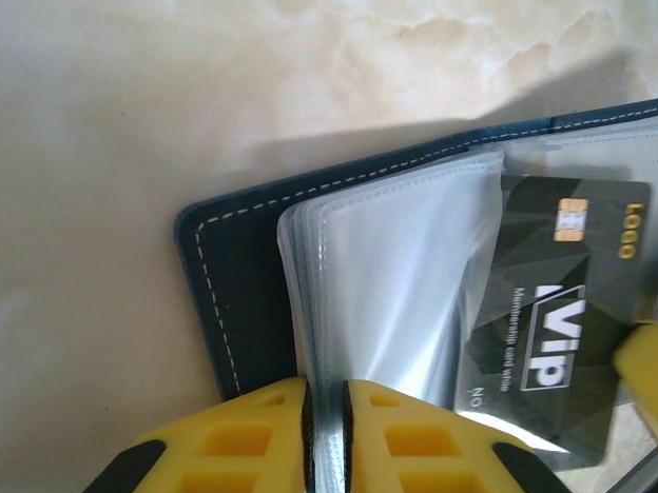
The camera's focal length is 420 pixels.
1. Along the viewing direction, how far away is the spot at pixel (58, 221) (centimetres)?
6.3 centimetres
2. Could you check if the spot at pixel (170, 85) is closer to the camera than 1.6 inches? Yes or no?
No
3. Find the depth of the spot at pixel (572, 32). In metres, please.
0.123 metres
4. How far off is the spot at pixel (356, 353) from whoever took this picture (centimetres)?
9.1 centimetres
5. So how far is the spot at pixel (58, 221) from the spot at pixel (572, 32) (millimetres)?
142 millimetres
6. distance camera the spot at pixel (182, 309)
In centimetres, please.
7.8 centimetres
